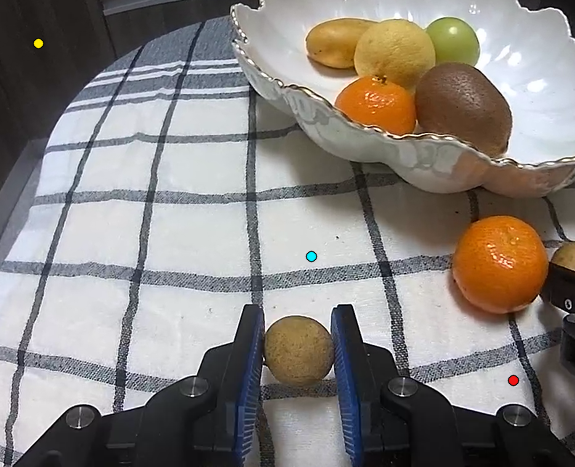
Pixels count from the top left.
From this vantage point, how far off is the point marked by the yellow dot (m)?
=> Estimated at 0.685 metres.
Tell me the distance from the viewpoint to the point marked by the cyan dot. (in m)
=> 0.184 metres.
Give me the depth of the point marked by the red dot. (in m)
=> Roughly 0.136 metres from the viewpoint.
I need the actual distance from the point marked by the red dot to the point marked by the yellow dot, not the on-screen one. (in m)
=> Around 1.033 metres.
